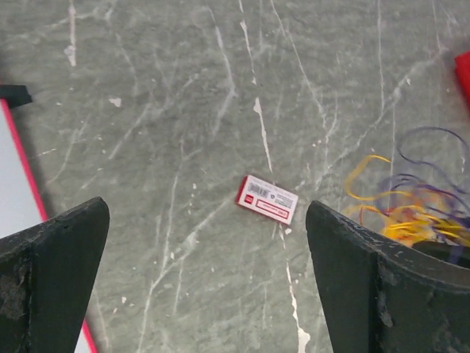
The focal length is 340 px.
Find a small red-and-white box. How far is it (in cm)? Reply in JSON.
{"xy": [263, 198], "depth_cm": 41.0}
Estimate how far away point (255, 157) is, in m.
0.436
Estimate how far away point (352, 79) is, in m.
0.505
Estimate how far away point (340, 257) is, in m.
0.106
